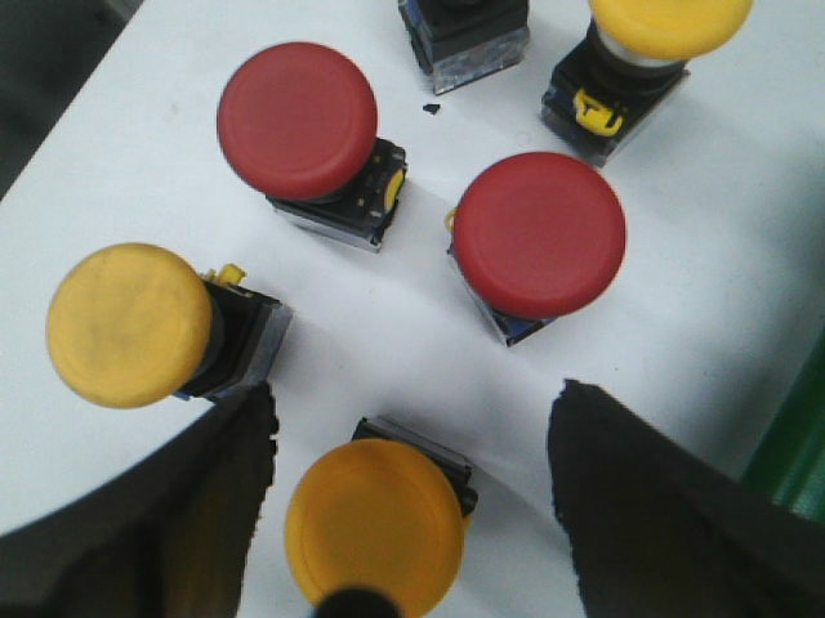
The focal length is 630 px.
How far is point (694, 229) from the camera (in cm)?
21.2
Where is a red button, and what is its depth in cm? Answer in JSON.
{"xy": [539, 219], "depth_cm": 14.0}
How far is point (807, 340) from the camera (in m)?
0.204
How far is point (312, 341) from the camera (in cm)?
21.5
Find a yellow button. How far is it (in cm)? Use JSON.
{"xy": [130, 314], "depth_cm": 14.3}
